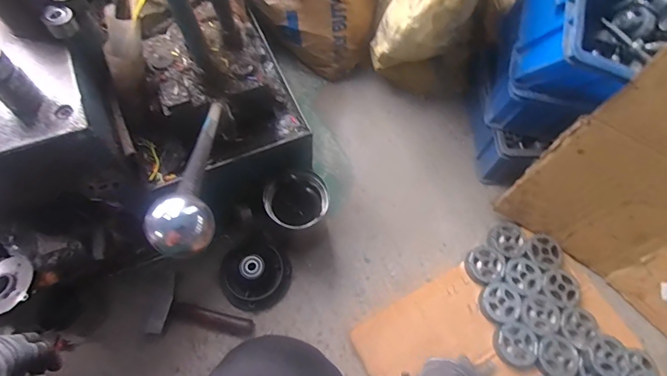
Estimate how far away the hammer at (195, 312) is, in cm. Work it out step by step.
Edge pixels: (162, 282), (250, 336)
Physical size across the line of sight ≈ 20.4 cm
Apparent size = √((250 − 162)² + (336 − 282)²) = 103 px
Focal length ≈ 400 px
Depth = focal length × physical size / apparent size = 400 × 20.4 / 103 = 79.2 cm
